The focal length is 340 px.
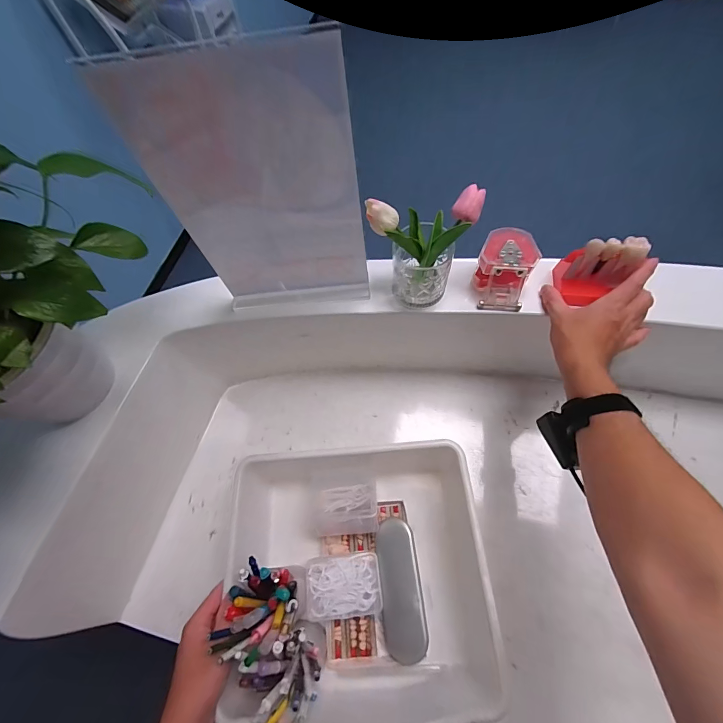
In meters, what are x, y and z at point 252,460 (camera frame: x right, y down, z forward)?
(-0.164, 0.149, 0.517)

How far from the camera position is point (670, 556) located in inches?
9.82

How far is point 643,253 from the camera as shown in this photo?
16.59 inches

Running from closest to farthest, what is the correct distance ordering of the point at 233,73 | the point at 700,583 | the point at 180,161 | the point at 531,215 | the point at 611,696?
1. the point at 700,583
2. the point at 233,73
3. the point at 180,161
4. the point at 611,696
5. the point at 531,215

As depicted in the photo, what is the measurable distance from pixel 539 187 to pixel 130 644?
125.36 inches

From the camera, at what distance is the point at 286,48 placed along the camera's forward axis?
0.265 meters

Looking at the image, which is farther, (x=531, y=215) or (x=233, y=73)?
(x=531, y=215)

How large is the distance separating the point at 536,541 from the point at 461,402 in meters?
0.246

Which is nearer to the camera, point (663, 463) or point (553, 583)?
point (663, 463)

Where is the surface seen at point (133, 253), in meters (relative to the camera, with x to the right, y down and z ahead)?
(-0.258, -0.122, 0.388)

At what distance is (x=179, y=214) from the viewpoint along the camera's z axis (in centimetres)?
39.0

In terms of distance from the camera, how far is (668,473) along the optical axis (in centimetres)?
29.1

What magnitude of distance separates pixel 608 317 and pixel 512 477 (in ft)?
0.986

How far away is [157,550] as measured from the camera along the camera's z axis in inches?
22.43

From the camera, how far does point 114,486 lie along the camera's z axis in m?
0.497

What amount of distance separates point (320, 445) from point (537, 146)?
2423mm

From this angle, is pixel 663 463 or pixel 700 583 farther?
pixel 663 463

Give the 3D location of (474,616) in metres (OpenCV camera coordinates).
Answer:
(0.156, 0.353, 0.474)

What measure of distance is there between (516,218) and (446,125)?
0.759 meters

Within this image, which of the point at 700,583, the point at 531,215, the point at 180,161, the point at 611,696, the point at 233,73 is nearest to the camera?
the point at 700,583

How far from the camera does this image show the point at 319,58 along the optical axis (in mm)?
269

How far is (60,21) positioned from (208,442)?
1.576 meters

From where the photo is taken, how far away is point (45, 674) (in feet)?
4.274
